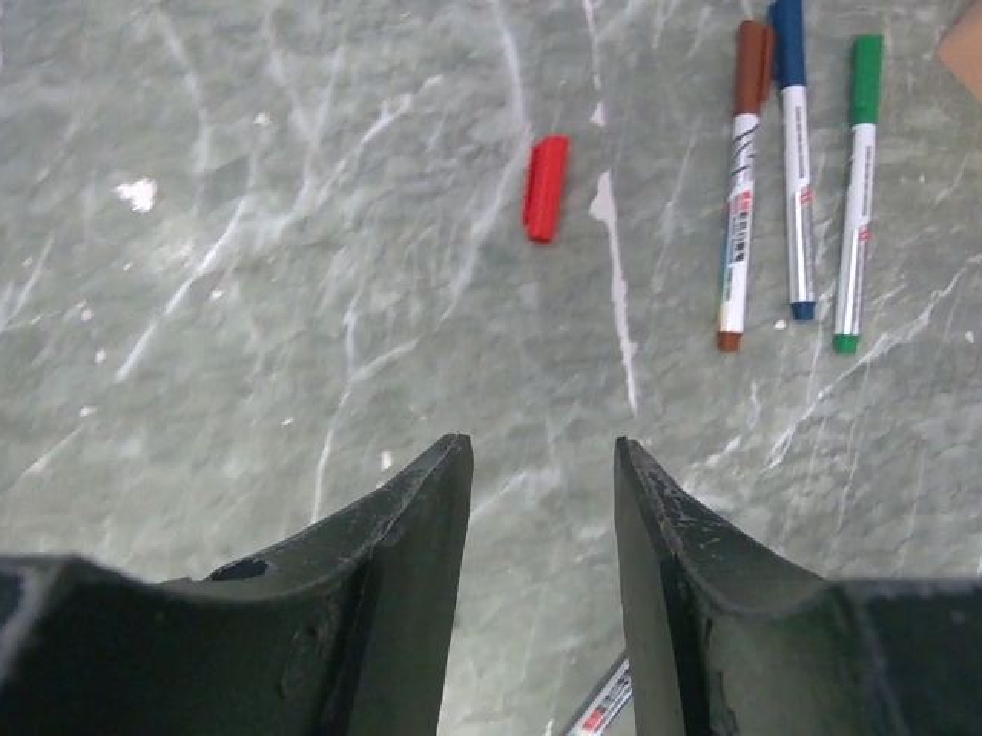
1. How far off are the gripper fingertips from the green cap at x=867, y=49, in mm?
250 mm, roughly.
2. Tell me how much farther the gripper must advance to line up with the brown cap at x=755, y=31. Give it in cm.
The brown cap at x=755, y=31: 21 cm.
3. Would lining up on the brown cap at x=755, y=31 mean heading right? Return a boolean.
true
